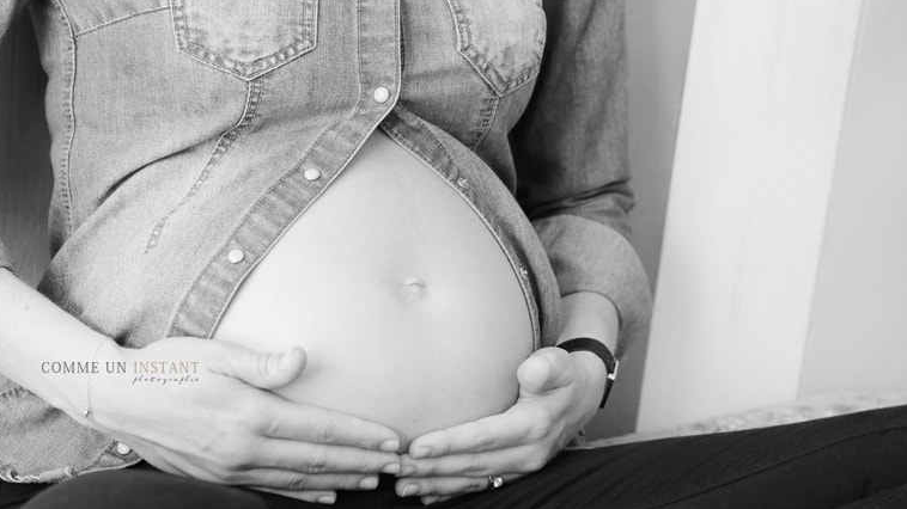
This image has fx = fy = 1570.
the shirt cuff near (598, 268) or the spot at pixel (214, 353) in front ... the spot at pixel (214, 353)
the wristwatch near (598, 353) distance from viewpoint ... 97.7 cm
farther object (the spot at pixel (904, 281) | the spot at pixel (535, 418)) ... the spot at pixel (904, 281)
